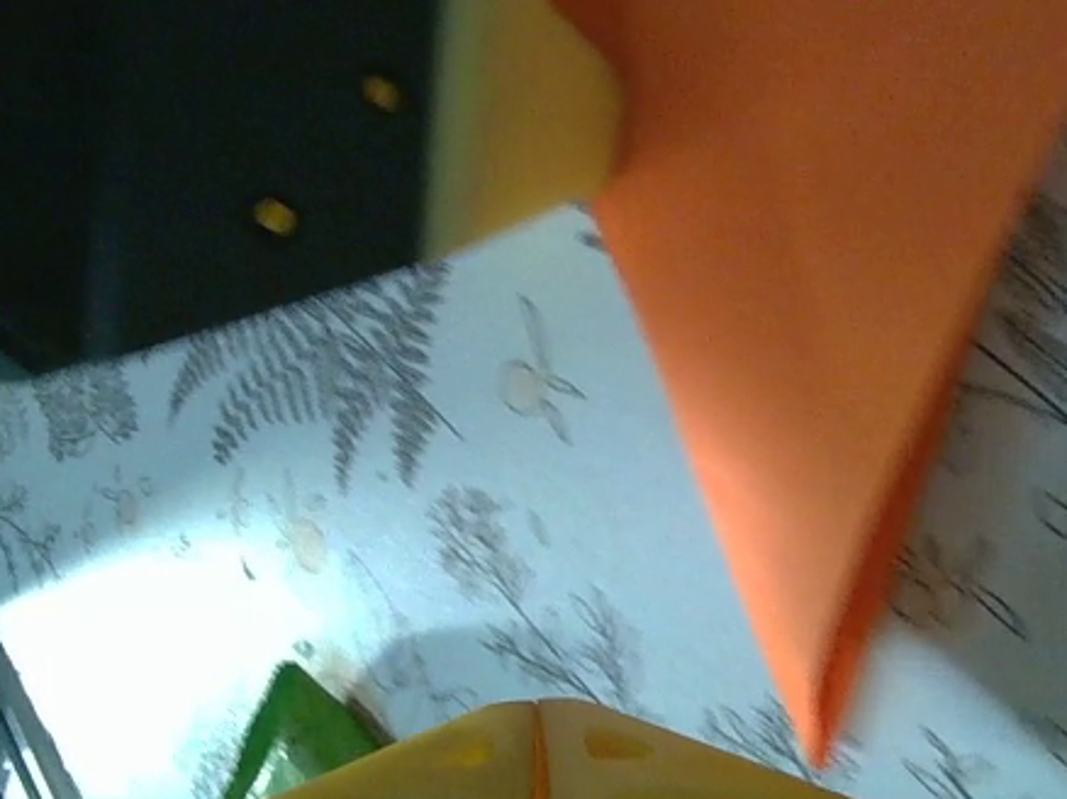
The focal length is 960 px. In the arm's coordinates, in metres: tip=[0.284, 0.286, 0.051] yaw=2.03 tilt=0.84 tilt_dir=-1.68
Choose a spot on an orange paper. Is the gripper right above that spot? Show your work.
Orange paper: pixel (856, 52)
Going straight down, the gripper lands at: (743, 650)
Gap right in the picture ~ 0.017 m
Gap up in the picture ~ 0.071 m
Picture right, in the arm's axes = (cos(yaw), sin(yaw)) = (cos(2.03), sin(2.03)) = (-0.443, 0.896)
Picture up, in the arm's axes = (-sin(yaw), cos(yaw)) = (-0.896, -0.443)
Move = gap right * picture right + gap up * picture up = 0.017 * (-0.443, 0.896) + 0.071 * (-0.896, -0.443) = (-0.071, -0.016) m
New position = tip + move = (0.284, 0.286) + (-0.071, -0.016) = (0.213, 0.270) m
Length of the move = sqrt((-0.071)**2 + (-0.016)**2) = 0.073 m
Lined up (within 0.02 m)? 0.073 >= 0.02, so no
